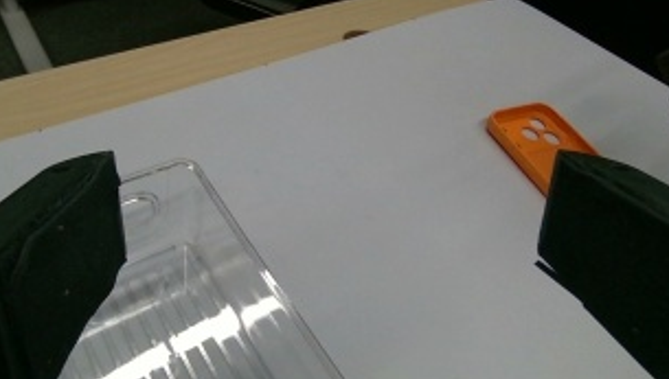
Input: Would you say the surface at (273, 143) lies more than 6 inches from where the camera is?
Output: yes
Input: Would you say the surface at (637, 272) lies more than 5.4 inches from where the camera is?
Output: no
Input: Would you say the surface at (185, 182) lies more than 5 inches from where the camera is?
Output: yes
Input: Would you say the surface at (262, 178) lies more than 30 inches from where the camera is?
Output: no
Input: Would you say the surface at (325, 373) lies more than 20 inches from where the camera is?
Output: no
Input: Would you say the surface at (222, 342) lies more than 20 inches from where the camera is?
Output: no
